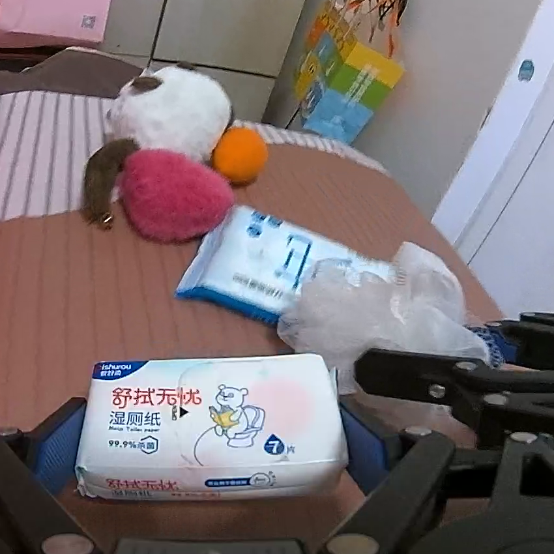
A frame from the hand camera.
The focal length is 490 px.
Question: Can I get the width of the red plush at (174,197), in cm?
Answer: About 6.1 centimetres.

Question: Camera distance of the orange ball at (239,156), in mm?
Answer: About 323 millimetres.

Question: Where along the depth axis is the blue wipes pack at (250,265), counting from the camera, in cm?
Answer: About 25.1 centimetres.

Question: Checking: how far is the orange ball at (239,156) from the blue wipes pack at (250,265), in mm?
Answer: About 107 millimetres.

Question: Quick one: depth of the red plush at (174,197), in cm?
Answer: About 25.4 centimetres.

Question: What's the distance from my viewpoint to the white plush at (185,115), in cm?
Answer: About 28.8 centimetres.

